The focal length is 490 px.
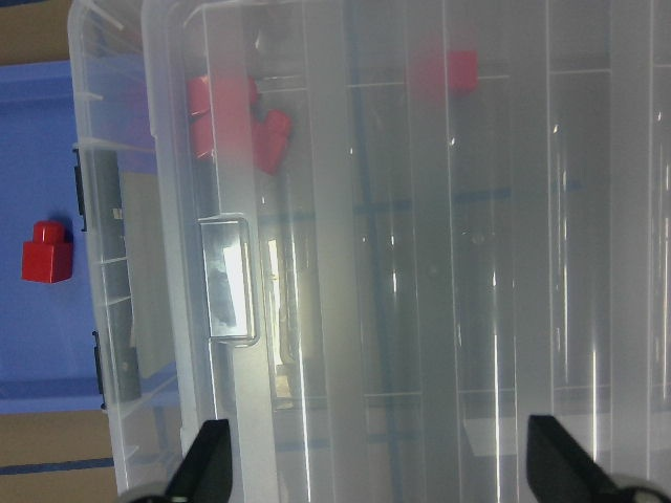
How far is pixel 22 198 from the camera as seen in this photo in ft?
1.58

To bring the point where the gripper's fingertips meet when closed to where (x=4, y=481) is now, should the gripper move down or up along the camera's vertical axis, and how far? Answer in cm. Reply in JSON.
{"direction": "down", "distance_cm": 18.7}

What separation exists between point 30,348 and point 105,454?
13.4 centimetres

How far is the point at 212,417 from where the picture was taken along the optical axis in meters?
0.32

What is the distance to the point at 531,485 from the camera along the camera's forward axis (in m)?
0.14

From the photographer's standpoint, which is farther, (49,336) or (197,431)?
(49,336)

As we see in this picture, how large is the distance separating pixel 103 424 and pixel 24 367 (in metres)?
0.10

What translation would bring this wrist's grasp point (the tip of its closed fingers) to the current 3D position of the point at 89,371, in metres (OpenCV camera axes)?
(-0.267, 0.063, 0.337)

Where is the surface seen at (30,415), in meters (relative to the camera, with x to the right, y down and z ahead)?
(-0.321, 0.170, 0.506)

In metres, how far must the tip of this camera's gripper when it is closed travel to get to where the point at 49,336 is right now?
0.45

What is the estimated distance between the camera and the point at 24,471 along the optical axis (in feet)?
1.69

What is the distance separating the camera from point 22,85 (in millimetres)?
450

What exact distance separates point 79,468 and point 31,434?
0.06 metres

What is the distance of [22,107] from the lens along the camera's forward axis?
469 millimetres

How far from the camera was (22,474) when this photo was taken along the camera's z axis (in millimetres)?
515

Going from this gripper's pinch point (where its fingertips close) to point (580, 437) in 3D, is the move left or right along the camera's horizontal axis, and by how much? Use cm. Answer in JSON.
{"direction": "right", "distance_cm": 14.7}

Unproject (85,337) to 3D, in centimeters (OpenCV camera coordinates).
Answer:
(-25.7, 8.6, 49.3)

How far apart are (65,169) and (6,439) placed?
11.57 inches

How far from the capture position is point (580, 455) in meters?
0.12

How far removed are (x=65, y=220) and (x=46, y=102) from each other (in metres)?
0.12

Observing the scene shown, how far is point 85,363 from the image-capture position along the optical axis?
49.6cm

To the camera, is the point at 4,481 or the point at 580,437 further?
the point at 4,481

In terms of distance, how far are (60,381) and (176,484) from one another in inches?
18.22

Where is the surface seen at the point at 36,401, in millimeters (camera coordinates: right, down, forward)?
(-298, 146, 478)
